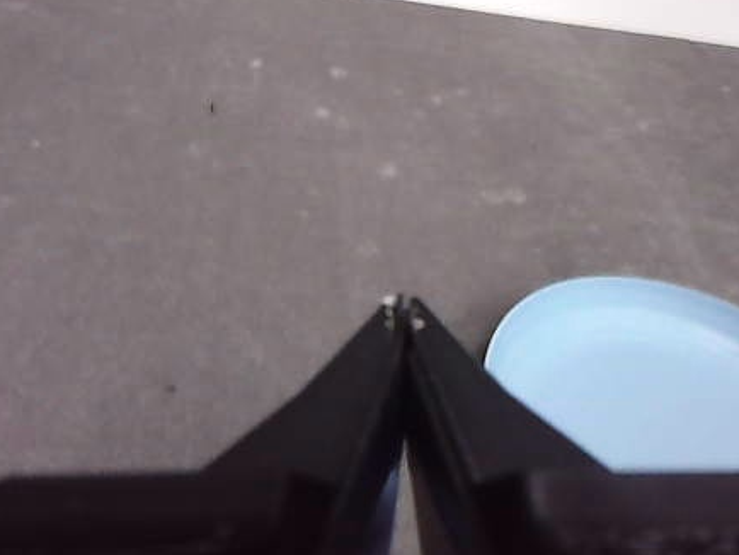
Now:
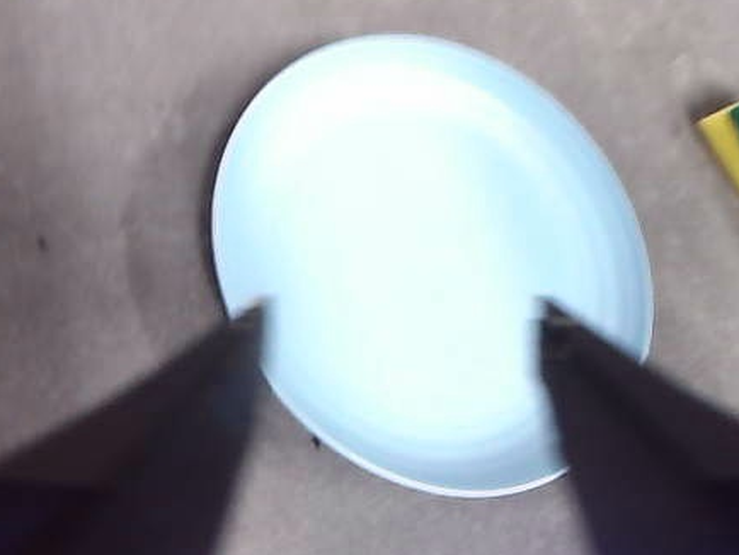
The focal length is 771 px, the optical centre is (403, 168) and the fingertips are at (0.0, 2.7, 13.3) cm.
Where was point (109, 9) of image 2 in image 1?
[403, 258]
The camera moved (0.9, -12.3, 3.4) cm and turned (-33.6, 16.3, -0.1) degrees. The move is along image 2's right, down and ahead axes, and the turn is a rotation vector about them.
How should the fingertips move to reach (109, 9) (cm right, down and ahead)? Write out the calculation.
Same point in image 1: (403, 258)
Lens distortion: small
With the camera's turn undone = (403, 258) rotated by (33.6, -16.3, 0.1) degrees = (157, -235)
Disparity in y = -235 − 9 = -244 px
Pixels from centre = -235 − 168 = -403 px
Depth = (focal length × move down − pixels from centre × move ahead) ÷ disparity = (771 × (-12.3) − (-403) × 3.4) ÷ (-244) = (-9483.3 − (-1370.2)) ÷ (-244) = -8113.1 ÷ (-244) = 33.3 cm
Right of the camera ≈ -12.5 cm
Down from the camera ≈ -6.8 cm
Offset = (right, down, depth) − fingertips = (-12.5, -6.8, 33.3) − (0.0, 2.7, 13.3) = (-12.5, -9.5, 20.0) cm
Between the fingers? no
